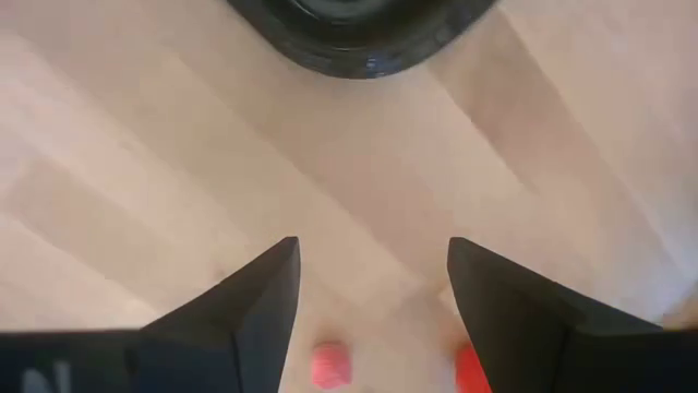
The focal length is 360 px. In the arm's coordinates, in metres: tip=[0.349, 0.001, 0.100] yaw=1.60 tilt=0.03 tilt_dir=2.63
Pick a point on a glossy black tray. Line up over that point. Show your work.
Glossy black tray: pixel (352, 38)
Going straight down, the gripper lands at: (364, 165)
Error right in the image ≈ -0.007 m
Error up in the image ≈ 0.070 m
Image right, in the arm's axes = (cos(yaw), sin(yaw)) = (cos(1.60), sin(1.60)) = (-0.029, 1.000)
Image up, in the arm's axes = (-sin(yaw), cos(yaw)) = (-1.000, -0.029)
Move = error right × image right + error up × image up = -0.007 × (-0.029, 1.000) + 0.070 × (-1.000, -0.029) = (-0.070, -0.009) m
Goal = tip + move = (0.349, 0.001) + (-0.070, -0.009) = (0.279, -0.008) m
Distance to move = √((-0.070)² + (-0.009)²) = 0.071 m
Already lined up (within 0.02 m)? 0.071 ≥ 0.02, so no
